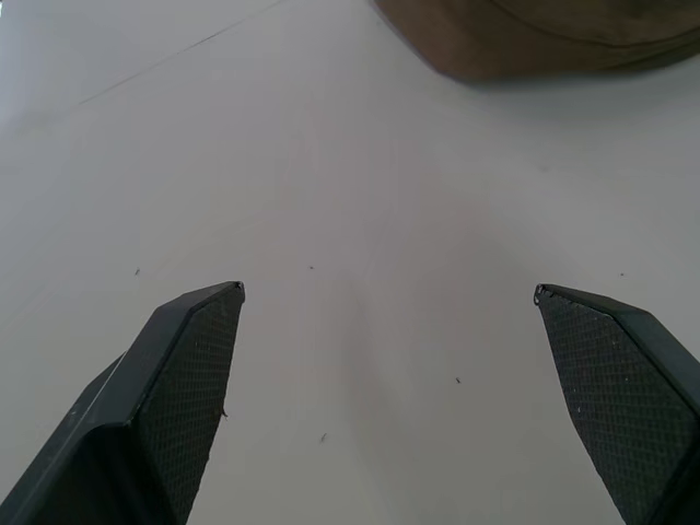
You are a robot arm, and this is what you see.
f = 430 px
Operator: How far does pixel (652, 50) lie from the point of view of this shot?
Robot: 8.0 inches.
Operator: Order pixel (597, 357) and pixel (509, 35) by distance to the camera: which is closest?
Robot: Pixel (597, 357).
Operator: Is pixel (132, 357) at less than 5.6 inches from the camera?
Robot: Yep.
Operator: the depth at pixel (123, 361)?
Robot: 2.5 inches.
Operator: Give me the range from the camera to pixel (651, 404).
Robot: 2.5 inches.
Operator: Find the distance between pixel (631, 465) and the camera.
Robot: 2.7 inches.
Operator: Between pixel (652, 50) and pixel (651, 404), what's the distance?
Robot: 8.2 inches.
